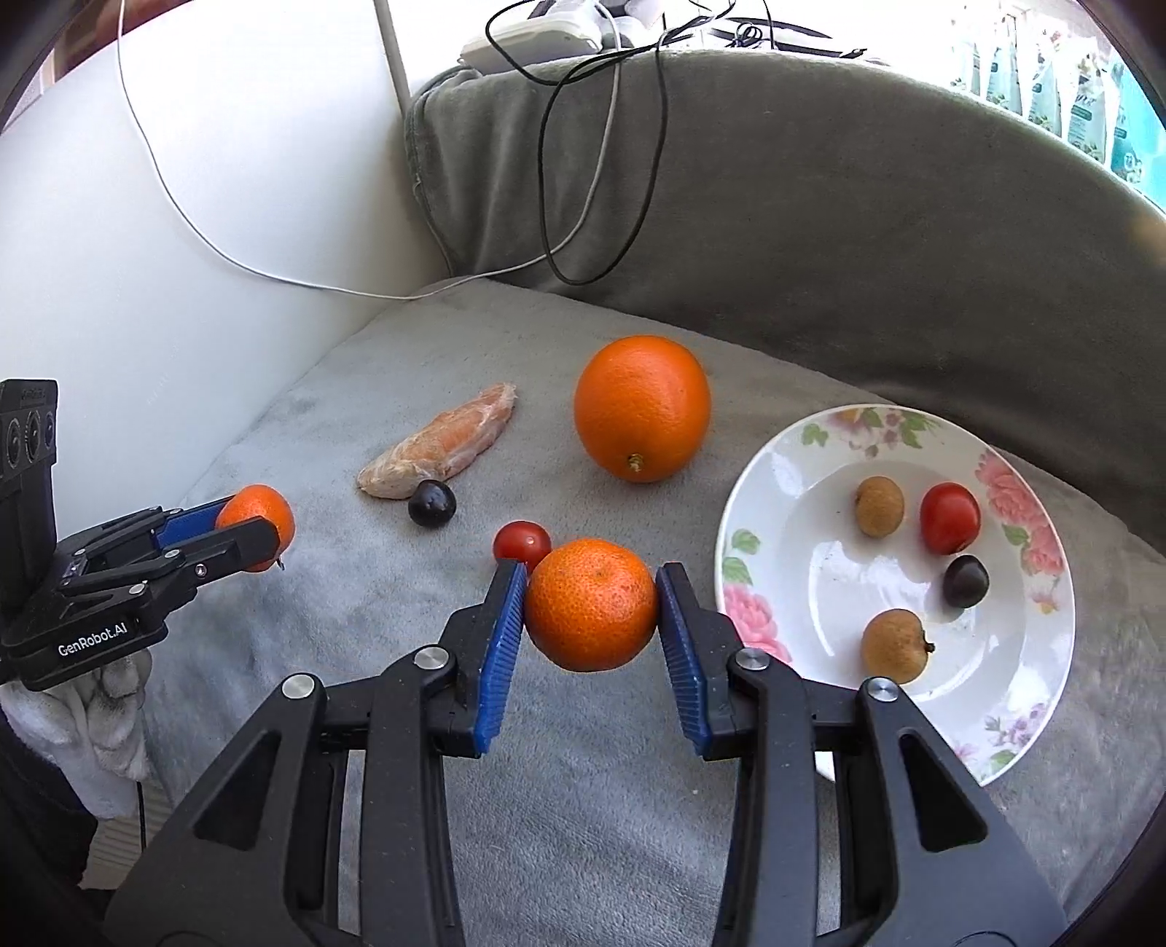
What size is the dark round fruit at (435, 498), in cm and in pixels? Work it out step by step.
Physical size ≈ 2.4 cm
Edges: (419, 525), (445, 484)
Size in the image = √((445 − 419)² + (525 − 484)²) = 49 px
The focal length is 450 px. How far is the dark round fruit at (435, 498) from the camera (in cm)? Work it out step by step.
Depth = focal length × physical size ÷ size in the image = 450 × 2.4 ÷ 49 = 22.0 cm
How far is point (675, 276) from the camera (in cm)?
29.5
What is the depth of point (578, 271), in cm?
34.1
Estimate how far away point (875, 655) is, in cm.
12.6
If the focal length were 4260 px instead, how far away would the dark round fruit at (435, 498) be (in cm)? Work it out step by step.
Depth = focal length × physical size ÷ size in the image = 4260 × 2.4 ÷ 49 = 208.7 cm
